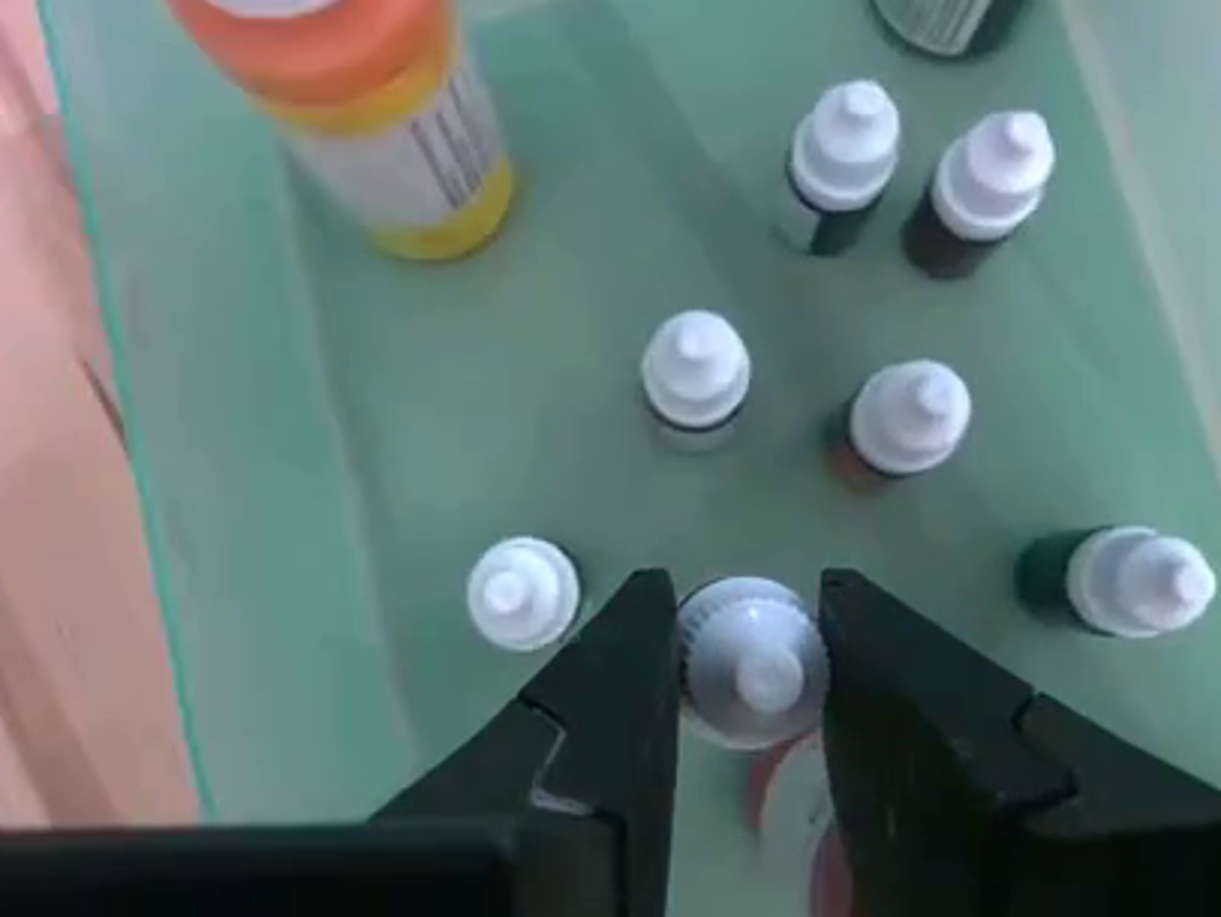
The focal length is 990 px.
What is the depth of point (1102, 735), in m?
0.071
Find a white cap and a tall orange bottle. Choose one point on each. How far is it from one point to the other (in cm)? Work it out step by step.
White cap: pixel (527, 593), depth ~ 15.1 cm
Tall orange bottle: pixel (311, 1), depth ~ 11.4 cm
Offset across the image ~ 7.7 cm
Depth offset = 15.1 - 11.4 = 3.7 cm
Distance = sqrt(offset across the image**2 + depth offset**2) = sqrt(7.7**2 + 3.7**2) = 8.5 cm
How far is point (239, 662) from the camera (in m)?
0.189
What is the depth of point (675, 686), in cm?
8.9
